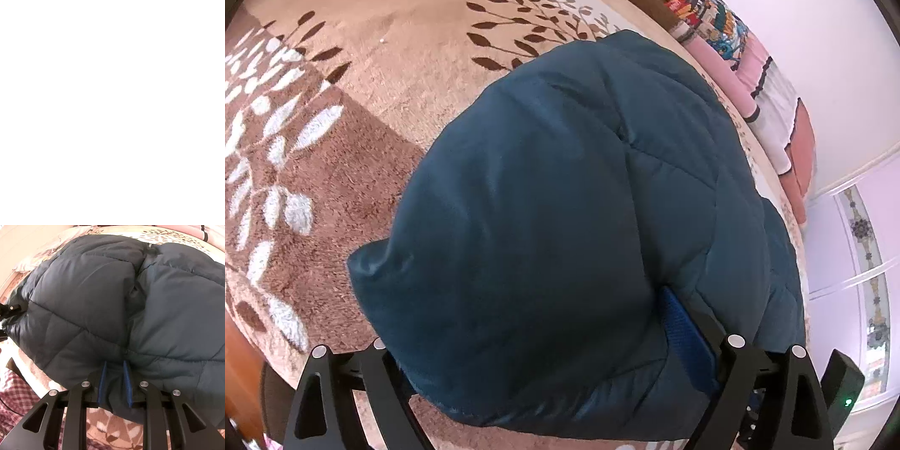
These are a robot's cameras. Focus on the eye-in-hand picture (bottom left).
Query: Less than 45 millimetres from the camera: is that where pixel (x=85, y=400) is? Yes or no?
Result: No
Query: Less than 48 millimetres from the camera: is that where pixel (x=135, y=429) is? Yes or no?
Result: No
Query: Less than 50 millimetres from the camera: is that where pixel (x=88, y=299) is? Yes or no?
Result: No
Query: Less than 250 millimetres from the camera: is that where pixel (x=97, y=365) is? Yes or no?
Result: Yes
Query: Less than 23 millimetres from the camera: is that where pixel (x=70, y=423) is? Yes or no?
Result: No
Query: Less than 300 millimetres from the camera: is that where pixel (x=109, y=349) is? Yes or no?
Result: Yes
